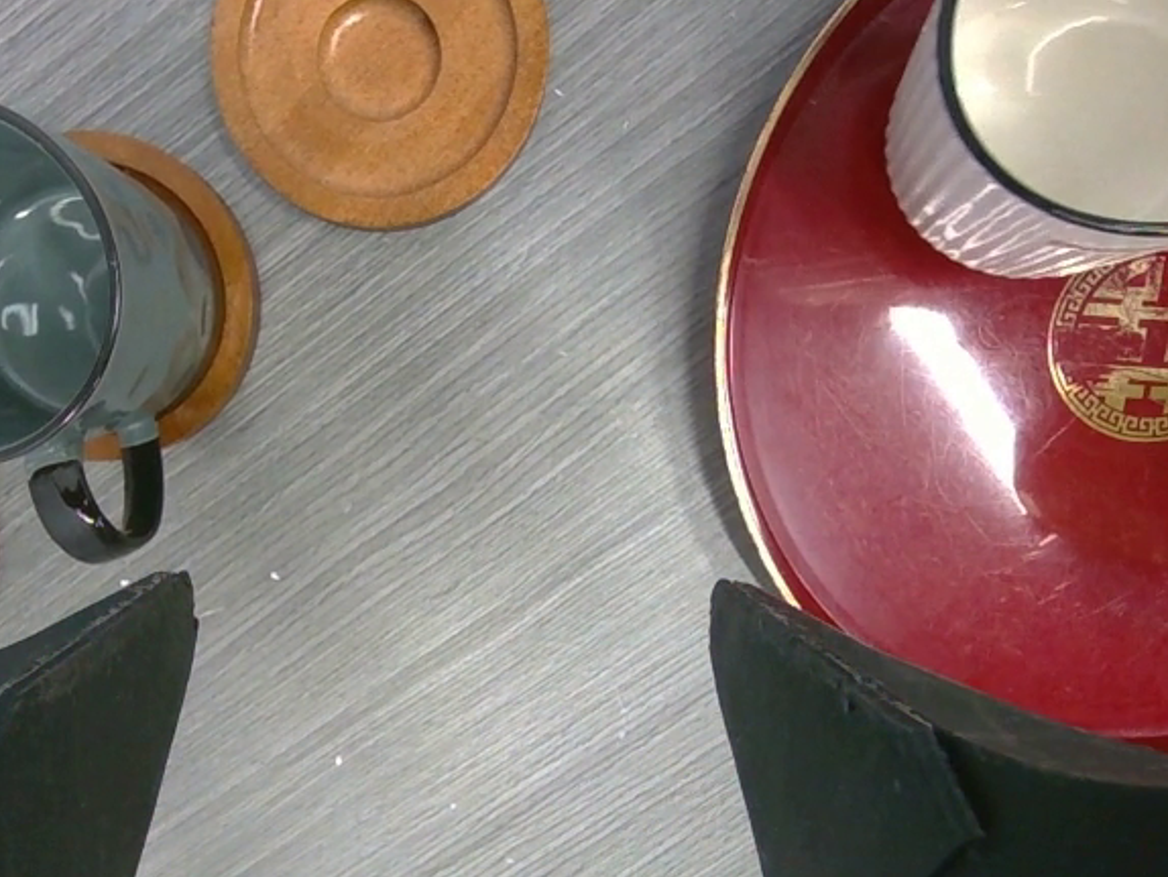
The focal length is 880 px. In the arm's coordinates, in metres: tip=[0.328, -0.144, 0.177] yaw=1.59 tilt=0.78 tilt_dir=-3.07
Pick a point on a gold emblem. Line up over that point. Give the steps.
Gold emblem: pixel (1158, 338)
Going straight down, the gripper lands at: (478, 497)
Error right in the picture ≈ 0.225 m
Error up in the picture ≈ 0.054 m
Picture right, in the arm's axes = (cos(yaw), sin(yaw)) = (cos(1.59), sin(1.59)) = (-0.019, 1.000)
Picture up, in the arm's axes = (-sin(yaw), cos(yaw)) = (-1.000, -0.019)
Move = error right × picture right + error up × picture up = 0.225 × (-0.019, 1.000) + 0.054 × (-1.000, -0.019) = (-0.058, 0.224) m
Goal = tip + move = (0.328, -0.144) + (-0.058, 0.224) = (0.270, 0.080) m
Distance to move = √((-0.058)² + 0.224²) = 0.231 m
Lined up to begin with (within 0.02 m)? 0.231 ≥ 0.02, so no
